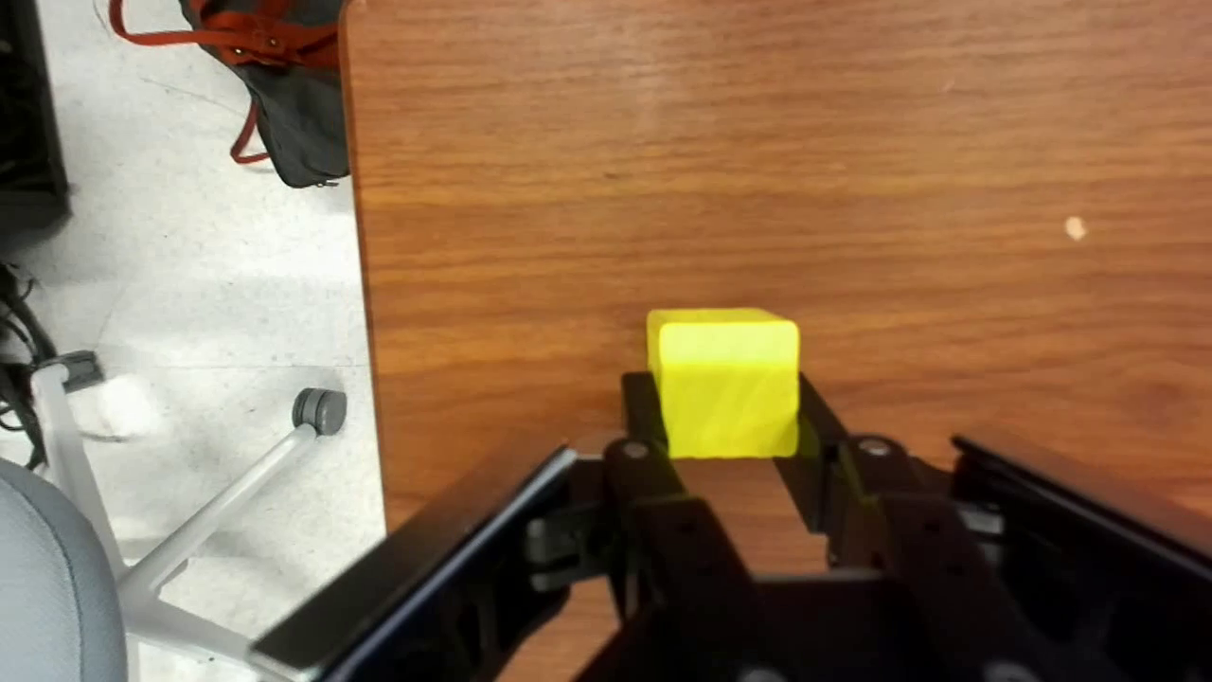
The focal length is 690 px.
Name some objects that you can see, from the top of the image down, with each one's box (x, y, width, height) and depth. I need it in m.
dark gray bag: [110, 0, 239, 188]; 0.735 m
gray office chair: [0, 365, 346, 317]; 0.594 m

